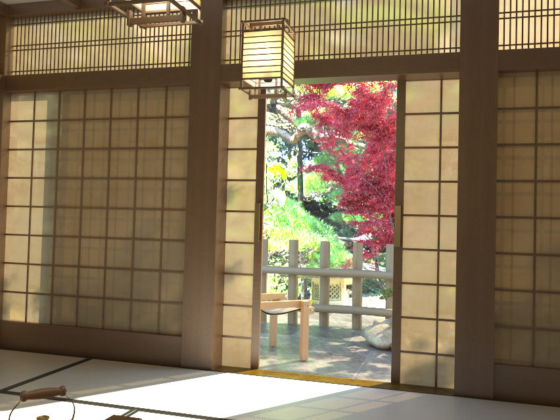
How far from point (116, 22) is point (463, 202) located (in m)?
3.18

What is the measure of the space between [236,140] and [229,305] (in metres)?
1.32

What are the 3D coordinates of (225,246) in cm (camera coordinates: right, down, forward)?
(-44, 30, 470)

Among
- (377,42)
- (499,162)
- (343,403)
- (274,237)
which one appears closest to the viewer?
(343,403)

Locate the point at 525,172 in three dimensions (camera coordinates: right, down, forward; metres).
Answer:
(1.68, -0.26, 3.96)

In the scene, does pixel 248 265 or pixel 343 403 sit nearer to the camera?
pixel 343 403

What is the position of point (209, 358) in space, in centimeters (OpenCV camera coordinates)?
(-54, 114, 449)

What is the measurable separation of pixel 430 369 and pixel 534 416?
817 mm

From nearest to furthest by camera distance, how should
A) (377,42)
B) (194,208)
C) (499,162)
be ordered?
(499,162)
(377,42)
(194,208)

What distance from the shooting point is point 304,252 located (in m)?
10.6

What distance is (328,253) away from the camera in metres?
7.10

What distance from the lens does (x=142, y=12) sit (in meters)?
1.89

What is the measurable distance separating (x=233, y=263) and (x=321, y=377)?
3.64 feet

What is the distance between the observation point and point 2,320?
203 inches

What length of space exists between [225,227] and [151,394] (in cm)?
143

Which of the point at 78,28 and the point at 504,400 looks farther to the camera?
the point at 78,28

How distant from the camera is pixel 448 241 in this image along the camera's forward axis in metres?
4.20

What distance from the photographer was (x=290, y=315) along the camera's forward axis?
284 inches

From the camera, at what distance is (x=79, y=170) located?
4986 millimetres

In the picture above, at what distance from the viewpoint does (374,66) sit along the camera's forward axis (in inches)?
165

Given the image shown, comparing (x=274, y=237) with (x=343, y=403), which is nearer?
(x=343, y=403)

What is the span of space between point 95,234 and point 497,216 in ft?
10.5

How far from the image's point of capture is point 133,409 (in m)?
3.52
